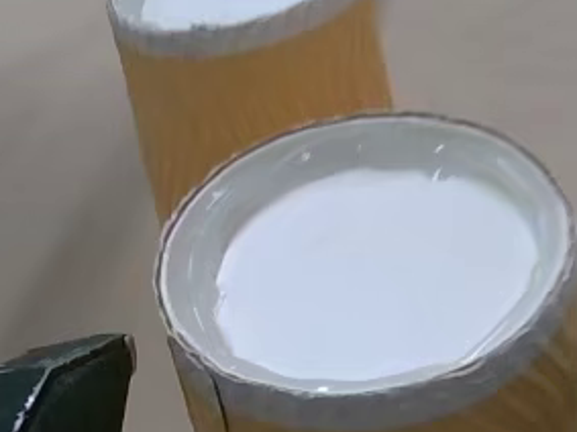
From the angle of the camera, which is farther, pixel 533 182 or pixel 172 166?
pixel 172 166

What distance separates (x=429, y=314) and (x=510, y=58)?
0.218 metres

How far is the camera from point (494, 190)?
105 mm

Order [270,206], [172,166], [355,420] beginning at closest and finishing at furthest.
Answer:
[355,420] → [270,206] → [172,166]

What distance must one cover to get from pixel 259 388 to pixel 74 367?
2.1 centimetres

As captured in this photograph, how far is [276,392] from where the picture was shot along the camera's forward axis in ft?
0.272

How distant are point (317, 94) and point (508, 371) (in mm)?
85

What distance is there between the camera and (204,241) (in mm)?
105

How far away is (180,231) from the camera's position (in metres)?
0.106

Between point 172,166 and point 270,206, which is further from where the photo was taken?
point 172,166

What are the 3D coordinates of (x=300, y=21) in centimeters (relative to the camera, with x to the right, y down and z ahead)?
(0.2, -3.5, 15.1)

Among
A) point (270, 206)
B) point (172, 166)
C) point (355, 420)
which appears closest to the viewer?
point (355, 420)

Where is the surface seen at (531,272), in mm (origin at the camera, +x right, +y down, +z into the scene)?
(28, 6, 90)

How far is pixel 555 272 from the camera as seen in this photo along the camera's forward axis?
0.292 ft

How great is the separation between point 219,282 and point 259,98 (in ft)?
0.201

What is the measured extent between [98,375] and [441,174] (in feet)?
0.170

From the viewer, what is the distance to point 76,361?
0.089m

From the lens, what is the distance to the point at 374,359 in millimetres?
85

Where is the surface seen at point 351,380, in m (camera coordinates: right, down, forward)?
(0.007, 0.017, 0.083)

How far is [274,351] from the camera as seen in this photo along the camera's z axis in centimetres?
8.8

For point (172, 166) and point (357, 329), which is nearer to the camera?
point (357, 329)

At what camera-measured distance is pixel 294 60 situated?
0.152 m
